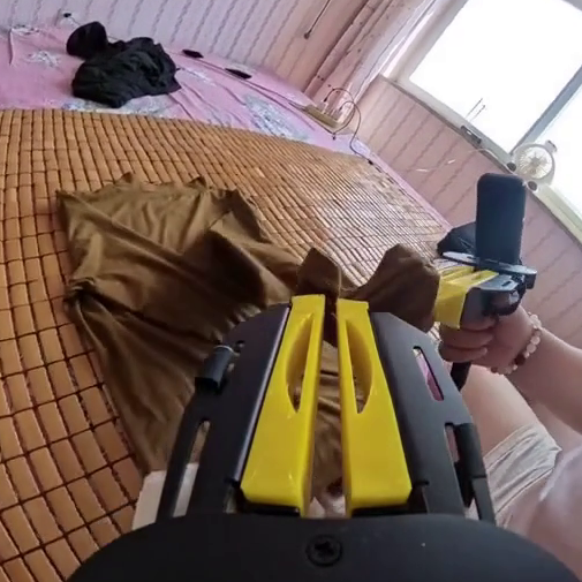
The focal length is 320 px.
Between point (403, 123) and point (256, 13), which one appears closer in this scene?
point (256, 13)

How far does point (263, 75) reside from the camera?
5.286 feet

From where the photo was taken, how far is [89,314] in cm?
31.7

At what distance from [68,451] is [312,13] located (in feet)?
7.735

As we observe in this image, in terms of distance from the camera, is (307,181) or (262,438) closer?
(262,438)

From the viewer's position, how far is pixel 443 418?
70 millimetres

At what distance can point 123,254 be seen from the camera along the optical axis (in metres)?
0.404

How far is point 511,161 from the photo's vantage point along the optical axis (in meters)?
1.441

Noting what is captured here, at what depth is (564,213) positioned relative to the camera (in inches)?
53.13

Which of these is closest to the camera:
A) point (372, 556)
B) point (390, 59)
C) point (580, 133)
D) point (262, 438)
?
point (372, 556)

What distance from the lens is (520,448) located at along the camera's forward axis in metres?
0.324

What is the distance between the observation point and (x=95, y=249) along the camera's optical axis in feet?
1.233

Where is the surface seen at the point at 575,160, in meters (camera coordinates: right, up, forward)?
(1.545, 0.743, 1.249)

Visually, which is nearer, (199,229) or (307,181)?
(199,229)

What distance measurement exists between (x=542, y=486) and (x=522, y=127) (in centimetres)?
197.2

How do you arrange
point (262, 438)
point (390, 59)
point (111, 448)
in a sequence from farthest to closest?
point (390, 59) → point (111, 448) → point (262, 438)

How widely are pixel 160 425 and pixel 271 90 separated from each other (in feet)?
5.210

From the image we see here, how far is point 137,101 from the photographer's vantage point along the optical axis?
2.449ft

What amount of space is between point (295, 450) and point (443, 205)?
1964mm

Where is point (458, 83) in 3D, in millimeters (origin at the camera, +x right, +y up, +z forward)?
(1008, 1327, 1612)

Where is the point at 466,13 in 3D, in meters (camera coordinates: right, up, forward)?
(1.058, 1.832, 1.426)

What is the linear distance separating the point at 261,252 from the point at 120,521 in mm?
417

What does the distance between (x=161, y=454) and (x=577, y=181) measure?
2108 mm
